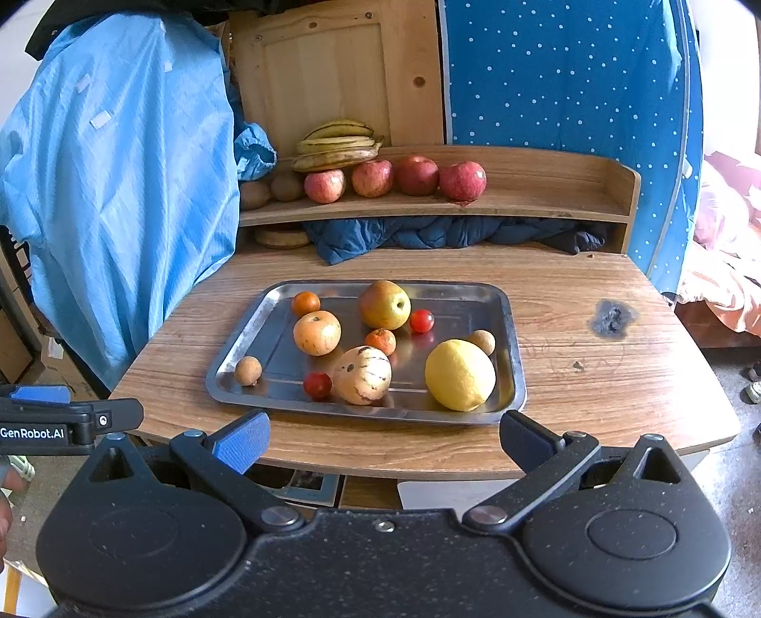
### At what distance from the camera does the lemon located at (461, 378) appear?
Around 263 mm.

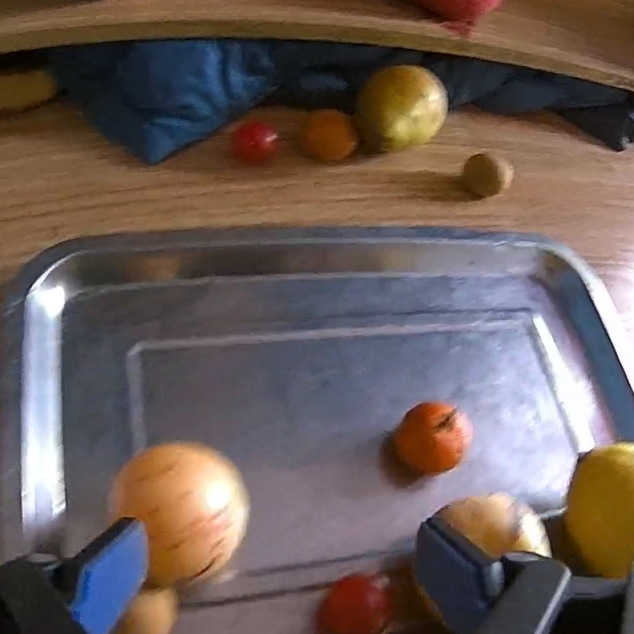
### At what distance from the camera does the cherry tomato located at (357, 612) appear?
Around 193 mm.

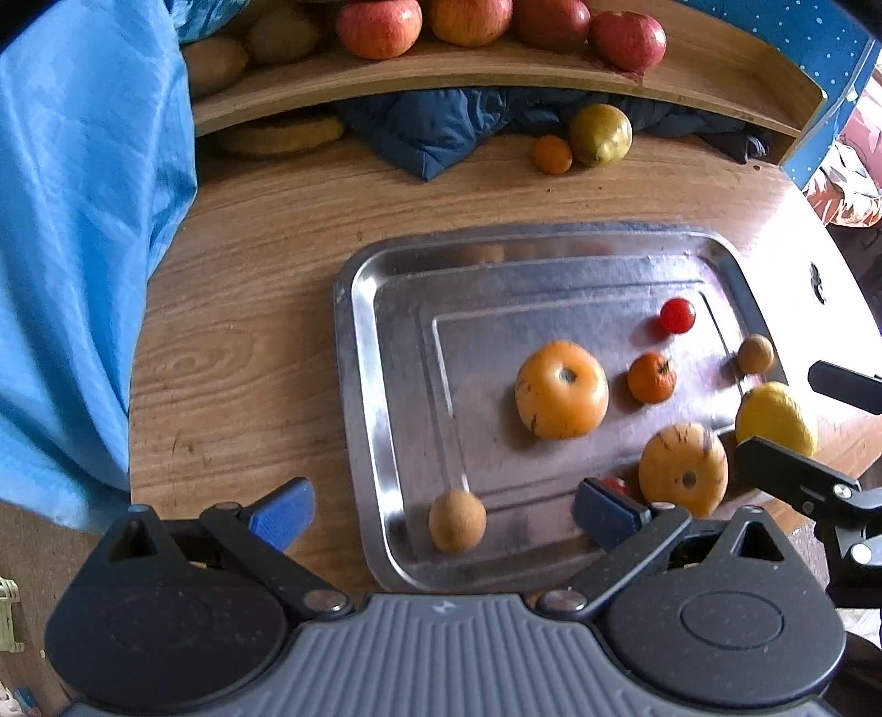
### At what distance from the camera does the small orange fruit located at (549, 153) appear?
Around 263 mm.

